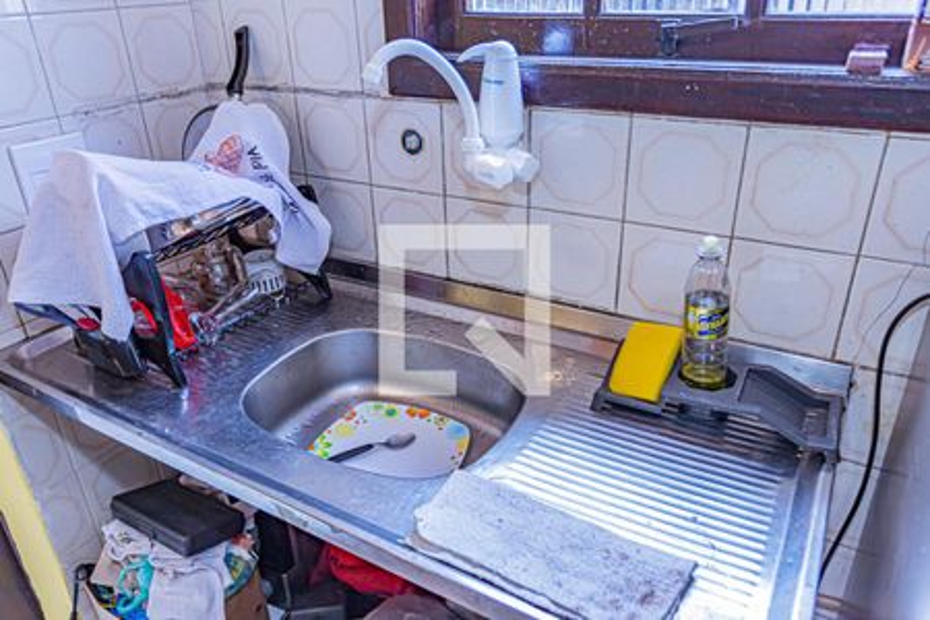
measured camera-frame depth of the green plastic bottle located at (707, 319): 1.20m
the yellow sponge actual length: 0.11m
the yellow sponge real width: 0.07m
